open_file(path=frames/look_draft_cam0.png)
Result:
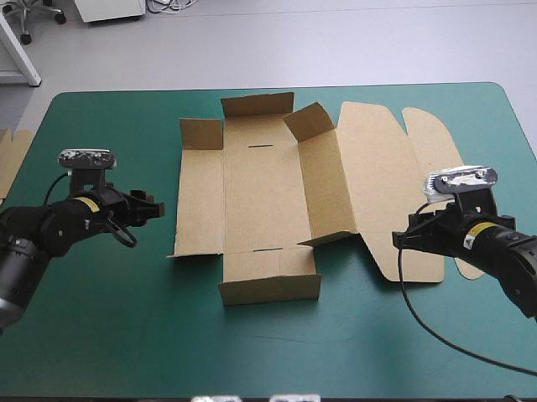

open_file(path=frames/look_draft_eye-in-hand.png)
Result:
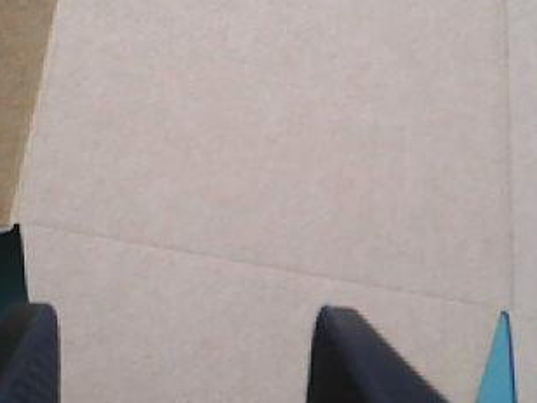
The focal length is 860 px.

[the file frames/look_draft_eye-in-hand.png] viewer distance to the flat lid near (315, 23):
0.370 m
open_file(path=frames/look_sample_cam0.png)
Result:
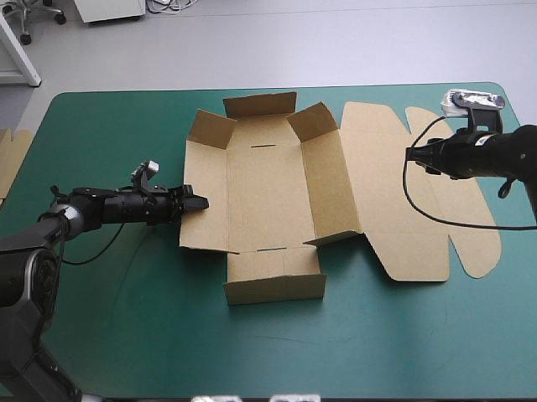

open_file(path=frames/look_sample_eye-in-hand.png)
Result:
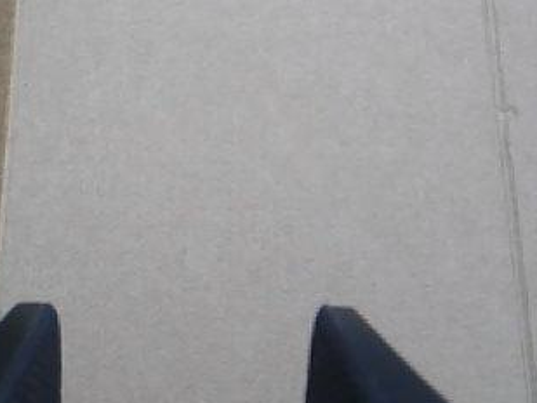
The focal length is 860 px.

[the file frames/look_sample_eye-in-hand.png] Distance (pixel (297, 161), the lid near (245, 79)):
0.041 m
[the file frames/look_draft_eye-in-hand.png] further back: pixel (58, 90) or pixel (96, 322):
pixel (58, 90)
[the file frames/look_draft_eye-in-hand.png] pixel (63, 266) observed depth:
0.296 m
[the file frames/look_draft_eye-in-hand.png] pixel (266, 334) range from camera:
0.315 m
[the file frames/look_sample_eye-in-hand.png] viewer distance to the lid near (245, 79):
0.349 m
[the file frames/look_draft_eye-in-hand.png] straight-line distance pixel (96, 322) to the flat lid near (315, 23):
0.162 m
